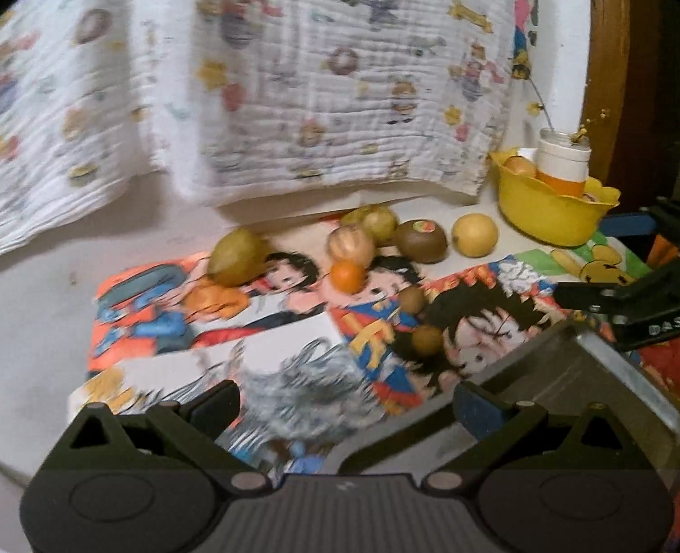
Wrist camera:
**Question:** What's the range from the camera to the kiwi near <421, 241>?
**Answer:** 362 millimeters.

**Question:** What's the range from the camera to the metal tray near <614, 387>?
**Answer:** 223 millimeters.

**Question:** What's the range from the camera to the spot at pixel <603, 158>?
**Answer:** 421 millimeters.

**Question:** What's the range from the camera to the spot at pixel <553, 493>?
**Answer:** 43 millimeters.

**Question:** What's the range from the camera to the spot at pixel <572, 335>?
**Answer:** 274 millimeters.

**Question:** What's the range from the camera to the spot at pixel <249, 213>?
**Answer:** 361 millimeters.

